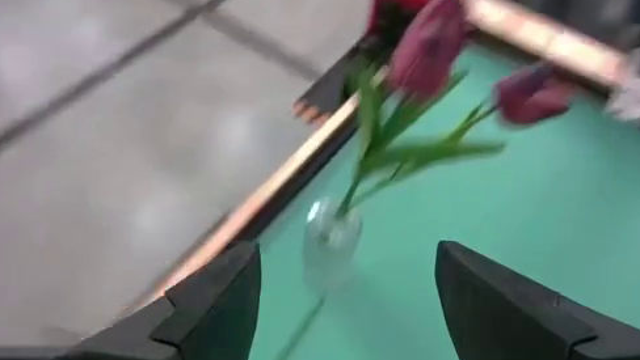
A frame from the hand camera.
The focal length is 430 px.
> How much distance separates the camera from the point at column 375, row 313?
0.47 m.
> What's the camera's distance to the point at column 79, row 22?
2.07 m.
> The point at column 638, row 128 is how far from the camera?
0.64 m.
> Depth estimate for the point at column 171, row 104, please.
1.82 m.
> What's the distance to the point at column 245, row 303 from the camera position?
0.09 m.
